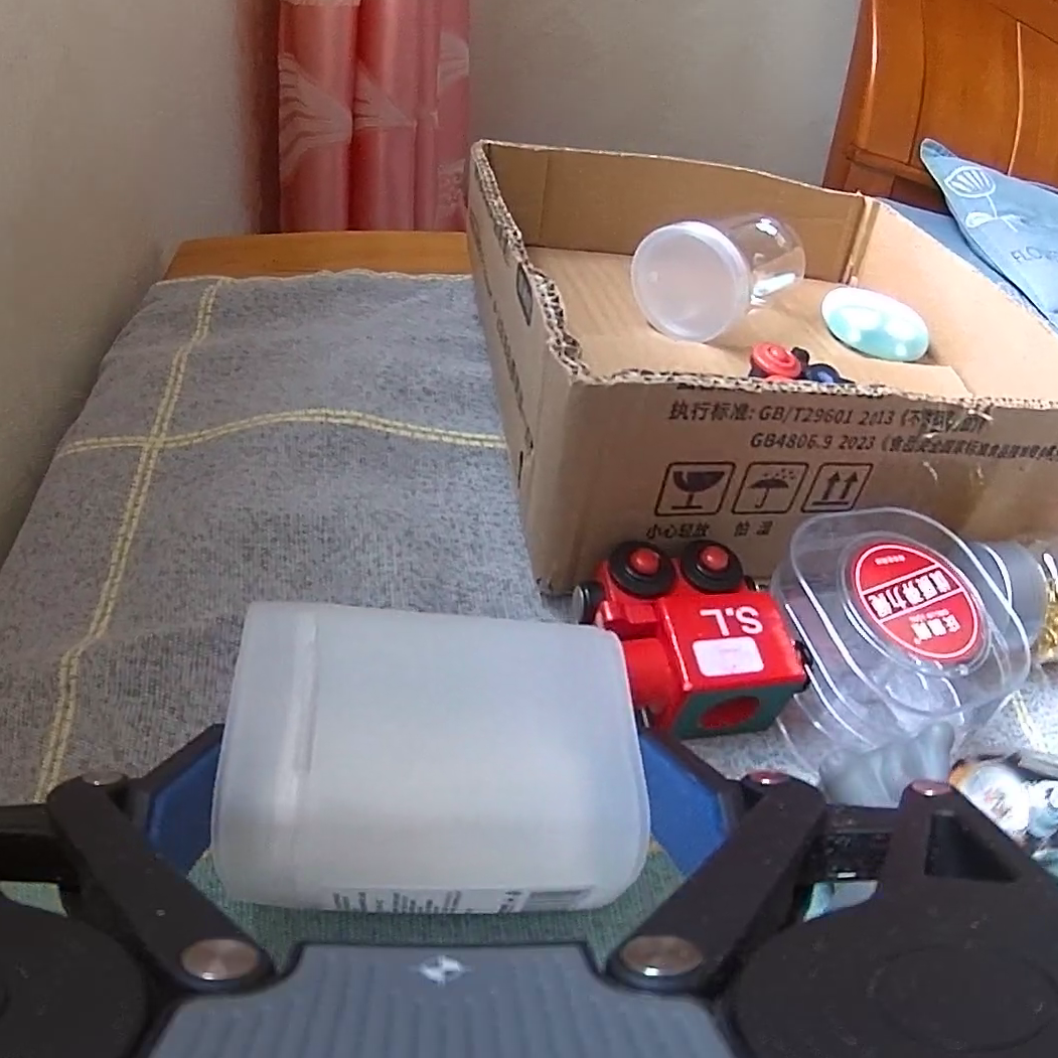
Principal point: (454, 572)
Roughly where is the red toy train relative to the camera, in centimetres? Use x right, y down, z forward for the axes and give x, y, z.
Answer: [6.8, 2.4, 17.7]
